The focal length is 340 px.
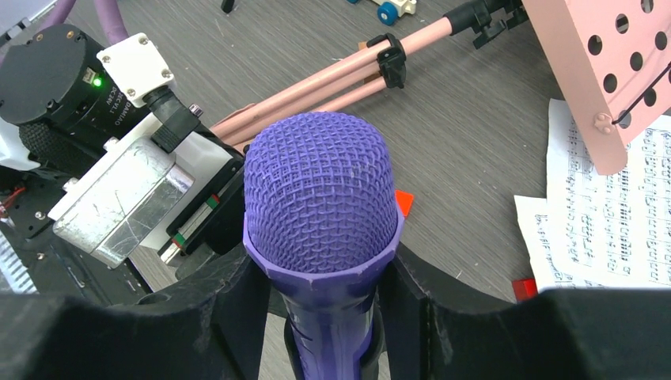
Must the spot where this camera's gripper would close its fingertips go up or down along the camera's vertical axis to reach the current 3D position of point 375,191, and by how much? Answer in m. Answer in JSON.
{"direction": "up", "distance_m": 0.019}

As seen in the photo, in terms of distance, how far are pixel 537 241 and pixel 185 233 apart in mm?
328

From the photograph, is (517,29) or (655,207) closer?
(655,207)

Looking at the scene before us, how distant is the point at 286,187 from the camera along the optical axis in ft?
0.305

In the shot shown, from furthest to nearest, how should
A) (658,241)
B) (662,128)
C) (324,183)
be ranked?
1. (662,128)
2. (658,241)
3. (324,183)

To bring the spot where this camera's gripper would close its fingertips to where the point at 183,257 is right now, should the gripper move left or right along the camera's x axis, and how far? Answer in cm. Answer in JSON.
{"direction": "left", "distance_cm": 7.0}

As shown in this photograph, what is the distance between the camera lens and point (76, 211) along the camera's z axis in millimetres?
108

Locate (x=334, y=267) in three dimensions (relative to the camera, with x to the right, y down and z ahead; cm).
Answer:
(0.1, 2.1, 9.7)

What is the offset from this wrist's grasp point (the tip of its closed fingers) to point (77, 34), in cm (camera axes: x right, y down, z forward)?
(-11.6, -9.3, 0.9)

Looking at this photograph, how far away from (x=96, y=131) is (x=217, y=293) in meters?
0.137

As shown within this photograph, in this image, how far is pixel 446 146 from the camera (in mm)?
410

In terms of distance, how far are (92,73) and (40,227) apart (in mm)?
388

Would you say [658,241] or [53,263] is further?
[53,263]

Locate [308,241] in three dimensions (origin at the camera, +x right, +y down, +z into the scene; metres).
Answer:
(-0.006, 0.013, 0.094)

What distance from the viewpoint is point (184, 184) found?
0.393 ft

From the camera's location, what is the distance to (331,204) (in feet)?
0.306

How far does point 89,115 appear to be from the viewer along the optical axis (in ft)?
0.527

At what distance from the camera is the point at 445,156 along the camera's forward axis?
407mm

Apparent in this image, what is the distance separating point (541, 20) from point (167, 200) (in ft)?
1.142

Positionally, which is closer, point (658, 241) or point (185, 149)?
point (185, 149)

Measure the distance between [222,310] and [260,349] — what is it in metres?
0.050

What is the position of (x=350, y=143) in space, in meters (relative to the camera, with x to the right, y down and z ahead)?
(0.005, -0.014, 0.097)

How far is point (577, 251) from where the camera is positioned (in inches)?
13.68

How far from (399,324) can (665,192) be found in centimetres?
43.5

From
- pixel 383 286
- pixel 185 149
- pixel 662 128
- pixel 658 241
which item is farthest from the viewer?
pixel 662 128

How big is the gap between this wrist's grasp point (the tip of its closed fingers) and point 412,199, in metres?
0.266

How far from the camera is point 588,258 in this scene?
347 millimetres
